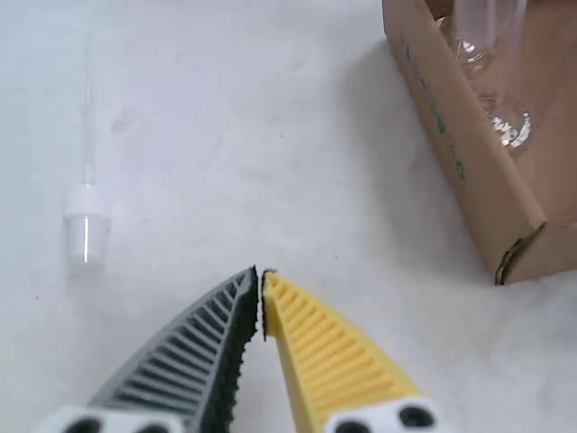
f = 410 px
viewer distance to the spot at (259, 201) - 237 mm
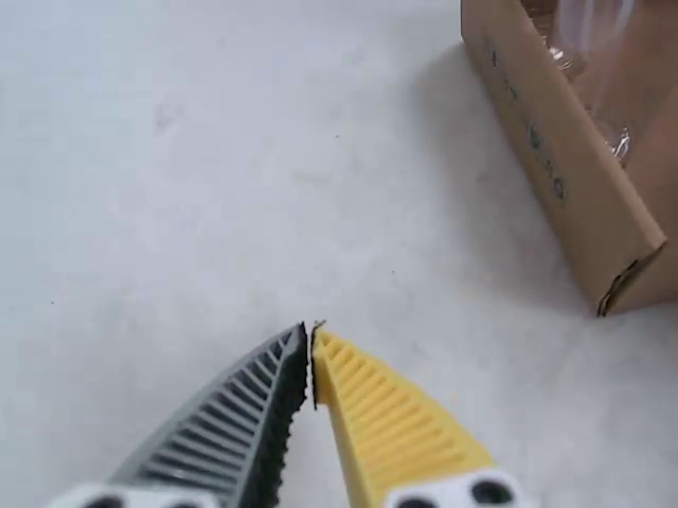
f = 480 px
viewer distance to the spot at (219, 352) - 189 mm
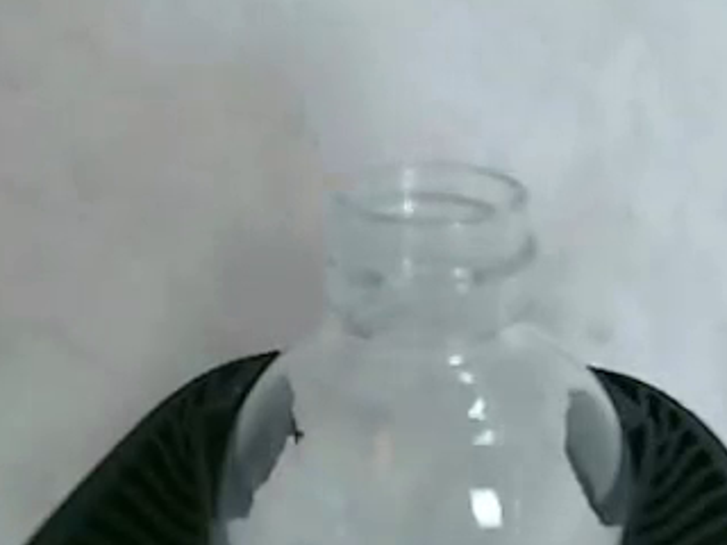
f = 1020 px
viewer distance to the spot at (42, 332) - 146 mm
